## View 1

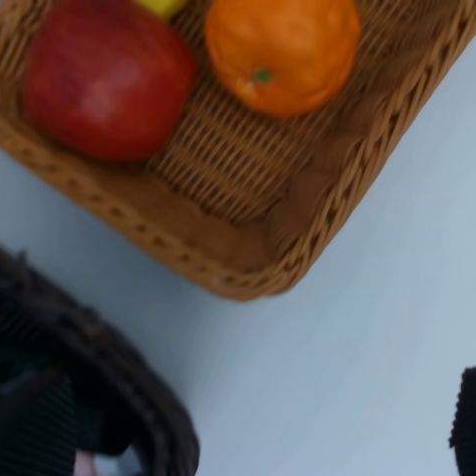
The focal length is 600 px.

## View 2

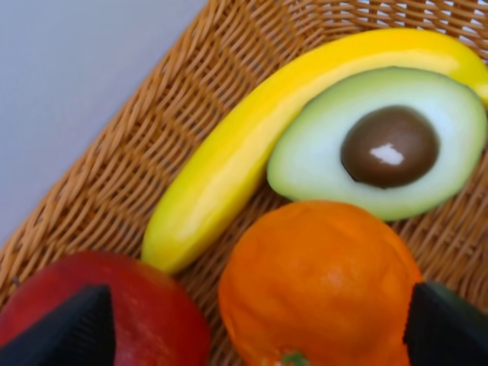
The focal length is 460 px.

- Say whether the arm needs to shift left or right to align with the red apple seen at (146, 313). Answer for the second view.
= left
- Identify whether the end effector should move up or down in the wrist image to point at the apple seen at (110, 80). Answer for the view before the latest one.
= up
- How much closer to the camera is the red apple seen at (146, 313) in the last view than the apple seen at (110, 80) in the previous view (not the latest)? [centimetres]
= 11
